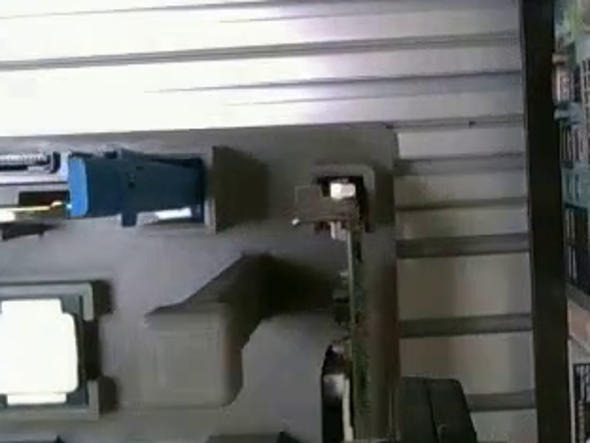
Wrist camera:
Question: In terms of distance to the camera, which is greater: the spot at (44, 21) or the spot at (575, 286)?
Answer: The spot at (44, 21) is further away.

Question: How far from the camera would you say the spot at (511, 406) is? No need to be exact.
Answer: Estimated at 364 mm.

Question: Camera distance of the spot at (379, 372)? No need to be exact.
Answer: Depth: 359 mm.

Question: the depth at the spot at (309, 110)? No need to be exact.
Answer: Depth: 365 mm.

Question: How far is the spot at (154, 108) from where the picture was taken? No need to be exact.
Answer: The camera is 373 mm from the spot at (154, 108).

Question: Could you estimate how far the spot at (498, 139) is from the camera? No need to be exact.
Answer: 356 mm from the camera.

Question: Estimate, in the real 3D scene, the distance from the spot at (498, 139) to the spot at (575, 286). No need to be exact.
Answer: I'd say 81 mm.

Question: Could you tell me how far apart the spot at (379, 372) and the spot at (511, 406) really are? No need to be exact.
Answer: Just about 70 mm.

